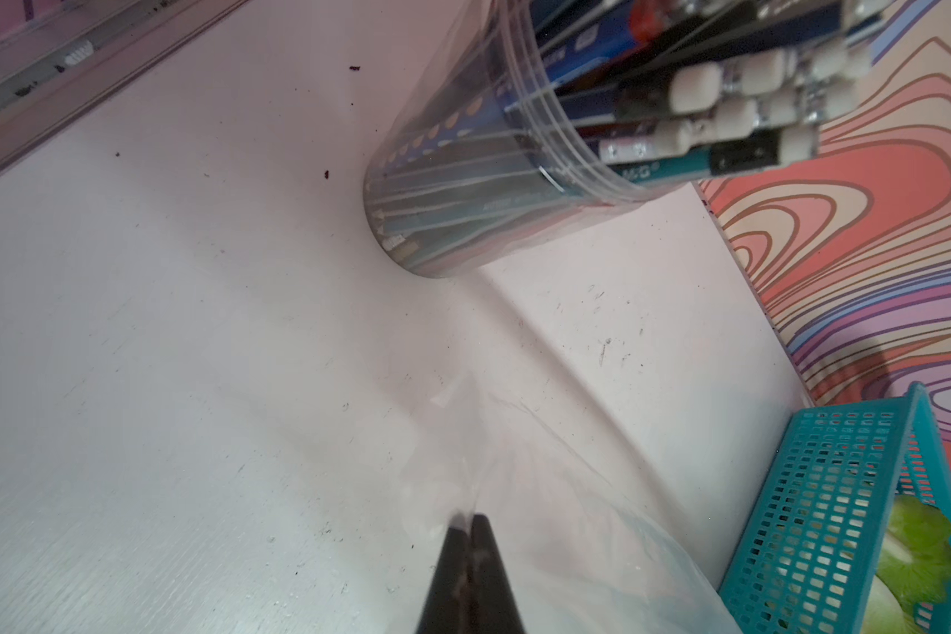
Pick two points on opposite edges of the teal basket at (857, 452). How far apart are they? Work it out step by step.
True size ≈ 22.9 cm
Opposite edges: (804, 410), (859, 631)
Size in the image = √((859 - 804)² + (631 - 410)²) = 228 px
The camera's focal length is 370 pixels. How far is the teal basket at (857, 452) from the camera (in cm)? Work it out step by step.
Depth = focal length · true size / size in the image = 370 · 22.9 / 228 = 37.2 cm
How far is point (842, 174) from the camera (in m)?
0.343
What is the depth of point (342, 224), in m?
0.209
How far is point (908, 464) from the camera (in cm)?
44.1
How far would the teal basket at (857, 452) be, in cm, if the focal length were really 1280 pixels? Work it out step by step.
Depth = focal length · true size / size in the image = 1280 · 22.9 / 228 = 128.6 cm
